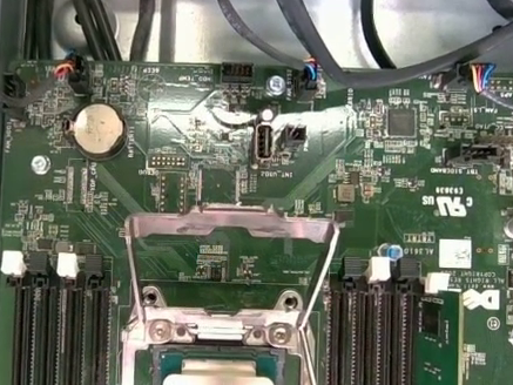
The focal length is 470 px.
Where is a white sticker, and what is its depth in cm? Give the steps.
Pixel: (454, 251)
Edge pixels: (439, 254), (471, 254)
Size in the image = 471 − 439 = 32 px
Actual size ≈ 1.3 cm
Depth = focal length × actual size / size in the image = 470 × 1.3 / 32 = 19.1 cm
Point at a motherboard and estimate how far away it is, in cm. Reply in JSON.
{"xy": [235, 238], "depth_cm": 18.7}
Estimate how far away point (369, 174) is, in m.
0.188
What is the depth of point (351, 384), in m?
0.182
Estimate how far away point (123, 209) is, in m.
0.188
